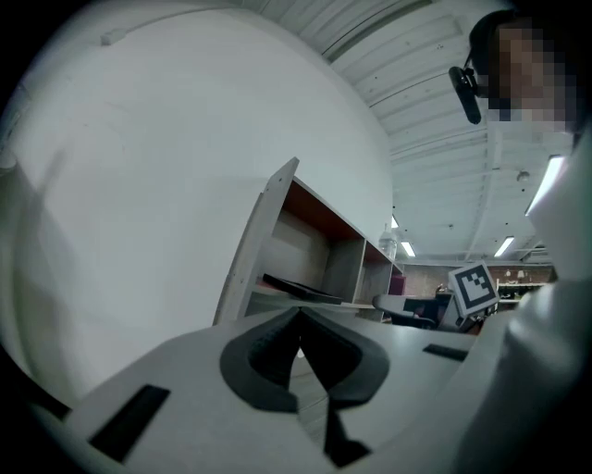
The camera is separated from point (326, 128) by 575 millimetres.
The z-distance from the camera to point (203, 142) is 280 millimetres.
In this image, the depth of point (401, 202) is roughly 2367 millimetres.
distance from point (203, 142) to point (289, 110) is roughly 374 millimetres
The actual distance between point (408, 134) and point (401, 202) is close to 1426 millimetres.
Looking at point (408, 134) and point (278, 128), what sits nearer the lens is point (278, 128).
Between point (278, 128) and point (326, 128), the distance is 298 millimetres.
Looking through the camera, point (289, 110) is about 448 millimetres away.
